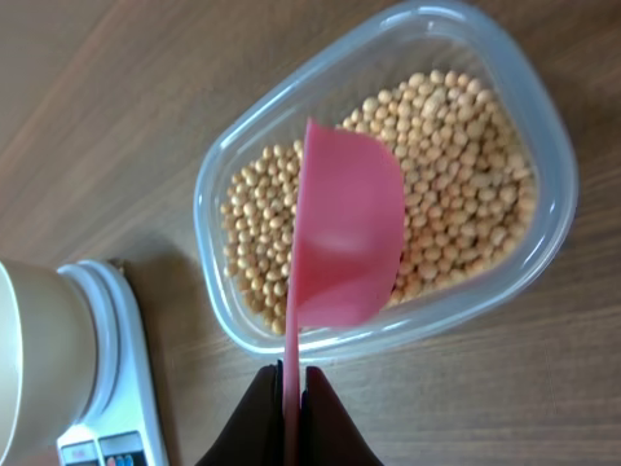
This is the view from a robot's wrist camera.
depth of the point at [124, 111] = 40 centimetres
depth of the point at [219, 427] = 30 centimetres
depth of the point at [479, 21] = 14 centimetres
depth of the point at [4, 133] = 57 centimetres
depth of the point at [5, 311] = 37 centimetres
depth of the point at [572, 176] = 13 centimetres
